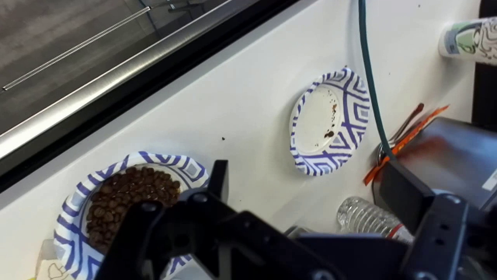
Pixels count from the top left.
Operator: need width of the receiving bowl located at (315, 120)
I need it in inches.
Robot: 6
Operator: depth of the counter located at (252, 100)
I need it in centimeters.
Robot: 34
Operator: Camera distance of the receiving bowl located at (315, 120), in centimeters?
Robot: 40
